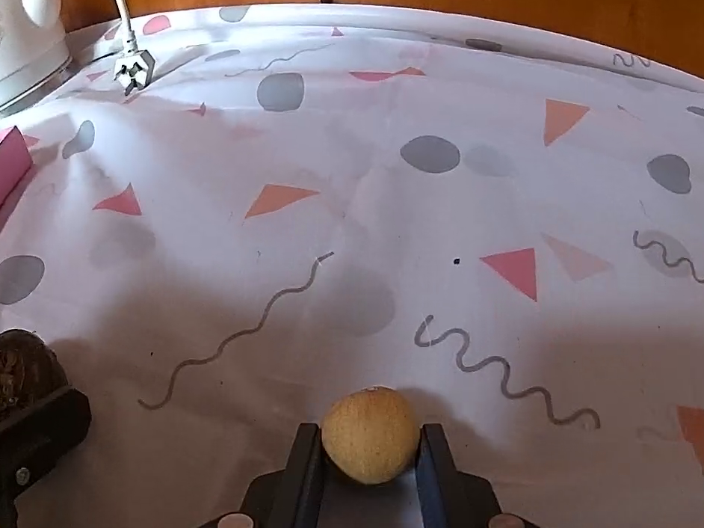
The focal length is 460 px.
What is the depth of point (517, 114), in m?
0.23
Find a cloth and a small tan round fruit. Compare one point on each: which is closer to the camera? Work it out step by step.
Cloth: pixel (529, 212), depth ≈ 19.8 cm
Small tan round fruit: pixel (370, 433), depth ≈ 10.9 cm
Compare the depths: 10.9 < 19.8
Closer: small tan round fruit
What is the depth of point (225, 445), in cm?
12.5
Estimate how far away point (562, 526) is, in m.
0.11
